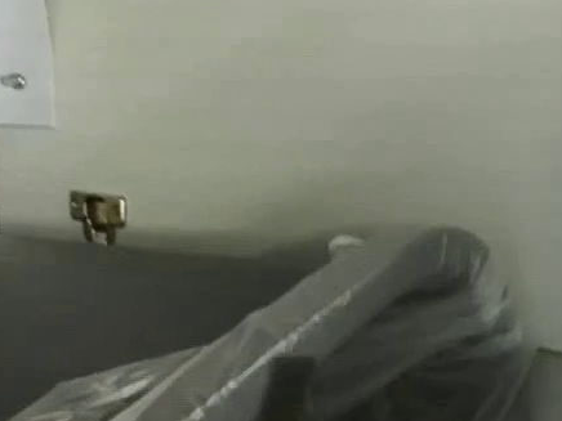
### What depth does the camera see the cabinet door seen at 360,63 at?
Approx. 446 mm

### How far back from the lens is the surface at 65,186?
Approx. 646 mm

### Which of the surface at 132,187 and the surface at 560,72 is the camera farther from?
The surface at 132,187

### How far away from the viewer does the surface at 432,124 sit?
Approx. 418 mm

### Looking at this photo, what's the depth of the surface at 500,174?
Approx. 394 mm

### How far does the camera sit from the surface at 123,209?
Approx. 598 mm

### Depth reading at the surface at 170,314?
Approx. 376 mm

